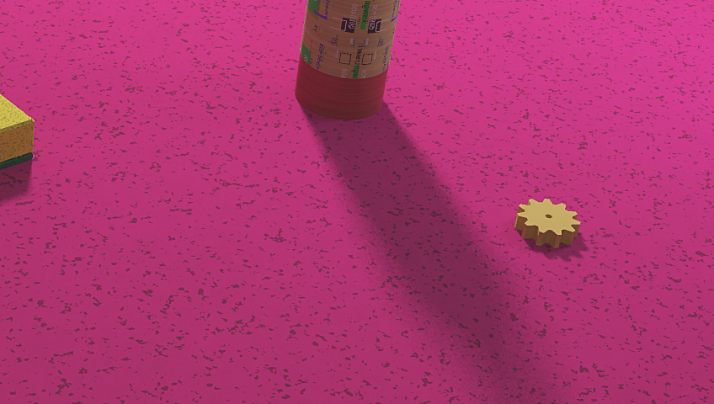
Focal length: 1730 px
Input: What depth does the camera see the gear at (546,223) at? (Unit: m)
Output: 1.34 m
Input: What's the camera depth reading for the spot at pixel (145,98)? (Unit: m)
Output: 1.43 m
Input: In this photo, does the spot at pixel (264,100) lie less than 0.9 m from the point the shot was taken from?
Output: no
Input: dist the spot at pixel (325,68) to the gear at (546,223)? (Unit: m)
Output: 0.23 m
Input: Check: the spot at pixel (382,80) nearer than 4 m to camera?
Output: yes
Input: The spot at pixel (383,23) — depth? (Unit: m)
Output: 1.41 m
Input: Depth estimate for the spot at pixel (519,189), please. (Unit: m)
Output: 1.39 m
